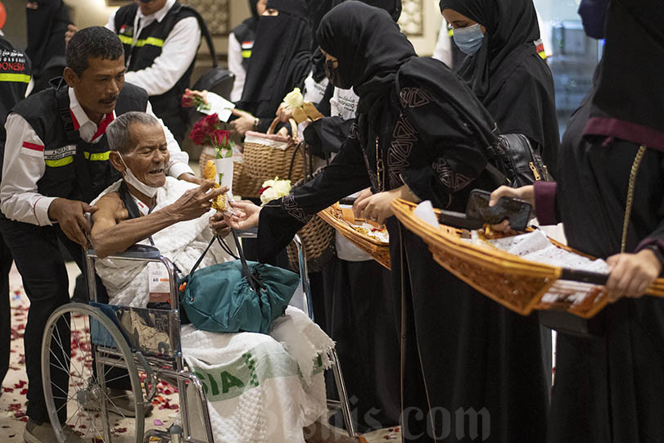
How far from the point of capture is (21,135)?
312 centimetres

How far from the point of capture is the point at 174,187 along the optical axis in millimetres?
3204

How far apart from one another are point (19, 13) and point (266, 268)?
888 centimetres

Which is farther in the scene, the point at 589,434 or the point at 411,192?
the point at 411,192

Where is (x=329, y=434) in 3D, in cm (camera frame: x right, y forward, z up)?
(-1, 304, -74)

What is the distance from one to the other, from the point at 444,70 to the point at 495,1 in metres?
0.65

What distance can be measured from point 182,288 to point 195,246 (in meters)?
0.32

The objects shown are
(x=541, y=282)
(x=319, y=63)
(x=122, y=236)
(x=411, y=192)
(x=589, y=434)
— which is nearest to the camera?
(x=541, y=282)

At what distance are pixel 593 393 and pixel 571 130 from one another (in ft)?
2.00

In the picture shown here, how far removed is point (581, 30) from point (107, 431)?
349 inches

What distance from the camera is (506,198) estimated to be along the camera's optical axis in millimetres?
2091

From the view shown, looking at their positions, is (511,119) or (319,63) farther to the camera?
(319,63)

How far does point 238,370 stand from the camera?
105 inches

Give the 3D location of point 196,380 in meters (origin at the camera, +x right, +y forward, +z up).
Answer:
(-0.40, 2.58, -0.47)

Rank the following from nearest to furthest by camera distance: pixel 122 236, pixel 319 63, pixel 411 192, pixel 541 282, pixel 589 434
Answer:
pixel 541 282 < pixel 589 434 < pixel 411 192 < pixel 122 236 < pixel 319 63

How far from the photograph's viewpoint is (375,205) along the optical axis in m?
2.40

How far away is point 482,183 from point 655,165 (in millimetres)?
626

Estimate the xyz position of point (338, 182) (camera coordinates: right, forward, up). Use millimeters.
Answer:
(21, 2755, 124)

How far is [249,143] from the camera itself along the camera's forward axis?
3.79 m

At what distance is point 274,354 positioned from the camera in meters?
2.71

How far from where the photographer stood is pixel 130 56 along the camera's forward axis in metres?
5.37

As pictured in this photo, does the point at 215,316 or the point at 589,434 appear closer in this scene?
the point at 589,434

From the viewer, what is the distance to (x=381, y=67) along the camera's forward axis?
244 centimetres
